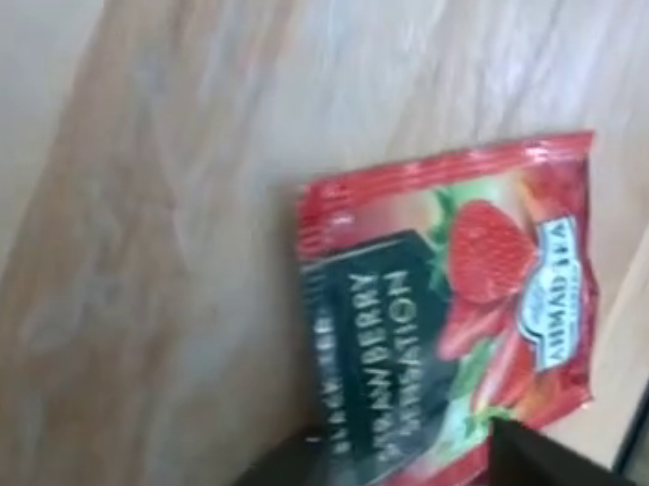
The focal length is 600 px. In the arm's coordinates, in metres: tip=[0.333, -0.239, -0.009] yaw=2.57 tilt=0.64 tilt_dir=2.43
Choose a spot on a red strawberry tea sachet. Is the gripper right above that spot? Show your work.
Red strawberry tea sachet: at (442, 296)
Where the gripper would land: (400, 436)
Gap right in the picture ≈ 0.002 m
Gap up in the picture ≈ 0.029 m
Picture right, in the arm's axes = (cos(yaw), sin(yaw)) = (cos(2.57), sin(2.57)) = (-0.841, 0.541)
Picture up, in the arm's axes = (-sin(yaw), cos(yaw)) = (-0.541, -0.841)
Move = gap right × picture right + gap up × picture up = 0.002 × (-0.841, 0.541) + 0.029 × (-0.541, -0.841) = (-0.017, -0.023) m
Target = tip + move = (0.333, -0.239) + (-0.017, -0.023) = (0.316, -0.262) m
Distance to move = √((-0.017)² + (-0.023)²) = 0.029 m
Lined up (within 0.02 m)? 0.029 ≥ 0.02, so no
